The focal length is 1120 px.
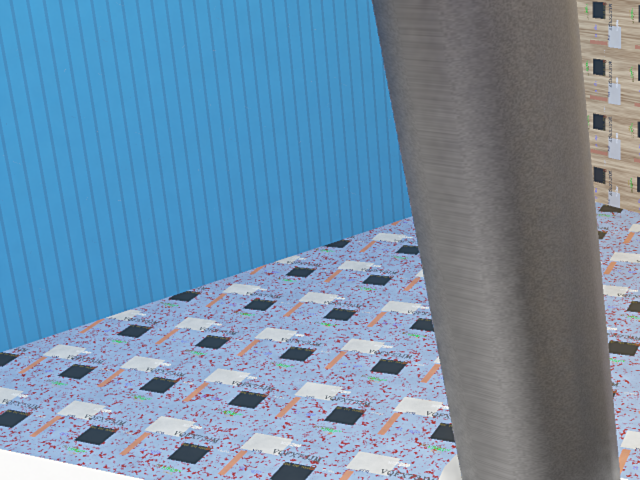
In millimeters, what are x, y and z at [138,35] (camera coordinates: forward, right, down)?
(3173, -515, -580)

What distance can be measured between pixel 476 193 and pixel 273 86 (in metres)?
3.164

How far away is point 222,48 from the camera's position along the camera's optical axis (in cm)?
334.1

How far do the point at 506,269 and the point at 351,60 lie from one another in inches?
130.57

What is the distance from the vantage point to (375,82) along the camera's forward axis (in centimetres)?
370.8

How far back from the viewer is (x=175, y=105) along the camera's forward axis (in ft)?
10.804

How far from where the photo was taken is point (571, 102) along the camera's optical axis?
0.349 metres

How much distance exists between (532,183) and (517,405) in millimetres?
89

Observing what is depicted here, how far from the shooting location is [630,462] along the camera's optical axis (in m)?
2.340

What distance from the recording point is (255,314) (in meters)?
3.245

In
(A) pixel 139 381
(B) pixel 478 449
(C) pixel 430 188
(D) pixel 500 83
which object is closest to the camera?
(D) pixel 500 83

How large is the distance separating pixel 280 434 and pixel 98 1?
51.97 inches

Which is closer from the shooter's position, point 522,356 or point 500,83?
point 500,83

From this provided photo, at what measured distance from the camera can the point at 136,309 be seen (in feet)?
11.022

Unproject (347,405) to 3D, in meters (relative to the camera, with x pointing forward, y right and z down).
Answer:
(2.681, 0.066, 0.397)

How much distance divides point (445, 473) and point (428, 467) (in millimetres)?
1957

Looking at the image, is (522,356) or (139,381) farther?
(139,381)

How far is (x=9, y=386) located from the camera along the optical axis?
2940mm

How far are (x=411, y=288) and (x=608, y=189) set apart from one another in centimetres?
94.8

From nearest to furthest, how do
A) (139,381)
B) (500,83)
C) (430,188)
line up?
(500,83)
(430,188)
(139,381)

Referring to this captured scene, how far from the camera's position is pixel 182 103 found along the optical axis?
3305 mm

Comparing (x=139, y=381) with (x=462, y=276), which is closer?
(x=462, y=276)

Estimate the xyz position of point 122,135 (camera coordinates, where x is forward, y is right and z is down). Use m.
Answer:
(3.215, -0.568, -0.300)
